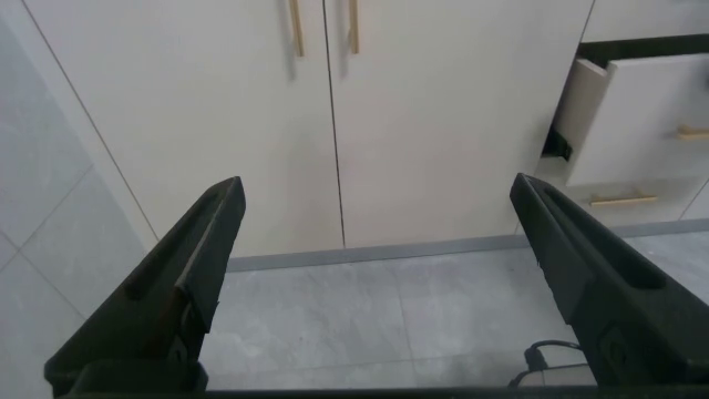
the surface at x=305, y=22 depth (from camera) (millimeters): 531
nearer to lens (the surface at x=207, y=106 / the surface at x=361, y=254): surface at x=207, y=106
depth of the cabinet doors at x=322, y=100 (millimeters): 619
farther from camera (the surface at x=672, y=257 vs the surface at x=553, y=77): surface at x=672, y=257
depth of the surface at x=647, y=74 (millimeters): 590
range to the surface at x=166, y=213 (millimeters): 741
